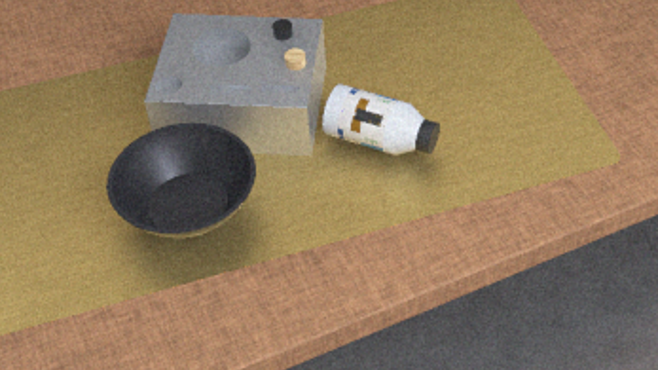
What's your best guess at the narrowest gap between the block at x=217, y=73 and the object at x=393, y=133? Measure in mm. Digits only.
10
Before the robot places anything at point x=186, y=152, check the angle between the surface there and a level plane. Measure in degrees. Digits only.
54
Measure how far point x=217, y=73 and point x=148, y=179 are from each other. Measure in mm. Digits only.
115
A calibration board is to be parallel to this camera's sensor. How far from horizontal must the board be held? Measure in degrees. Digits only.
41
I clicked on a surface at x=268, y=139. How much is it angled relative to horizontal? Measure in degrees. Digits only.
90
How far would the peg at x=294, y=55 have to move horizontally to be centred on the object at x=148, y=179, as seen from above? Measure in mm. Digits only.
153
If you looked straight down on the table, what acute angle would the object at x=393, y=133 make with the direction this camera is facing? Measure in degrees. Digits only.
62
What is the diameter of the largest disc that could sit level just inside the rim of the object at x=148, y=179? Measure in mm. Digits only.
119
